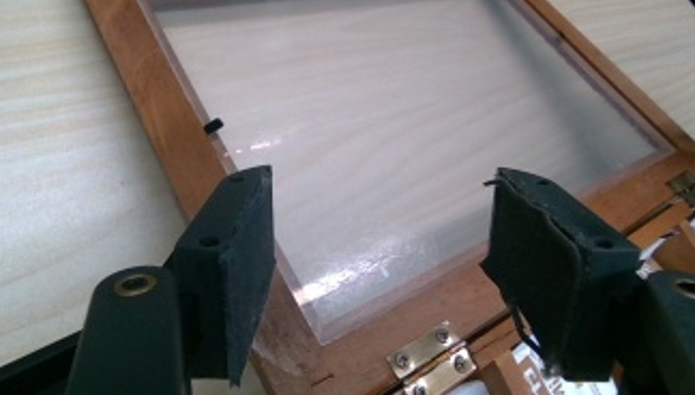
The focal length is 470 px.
Quick one: depth of the spot at pixel column 470, row 198? A rough figure will do. Answer in a sentence.
Answer:
I'd estimate 9 inches.
Looking at this photo, what's the depth of the spot at pixel column 436, row 192? A rough figure will do. Answer in a sentence.
Answer:
I'd estimate 9 inches.
What's the as-the-crow-flies distance from the spot at pixel column 189, row 114 to the spot at pixel column 271, row 95? A rough figure will do. Tell me briefly.
Answer:
roughly 2 inches
Has the spot at pixel column 140, row 114 got more than 10 inches of space between it and the camera? (Y/N)
Answer:
N
Tell me which of the spot at pixel column 189, row 114 and the spot at pixel column 530, row 63 sits nearer to the lens. Answer in a sentence.
Answer:
That's the spot at pixel column 189, row 114.
How far is the spot at pixel column 61, row 41 from me, looking through this camera? A rough figure will do. Tell me briefly.
Answer:
About 7 inches.
If I'm looking through this camera, how far away is the spot at pixel column 271, row 95? A rough figure will do. Tell me briefly.
Answer:
Roughly 8 inches from the viewpoint.
Estimate the true distance between the spot at pixel column 470, row 198 and the spot at pixel column 530, row 63. A rough figure will do. Tell me briefly.
Answer:
About 5 inches apart.
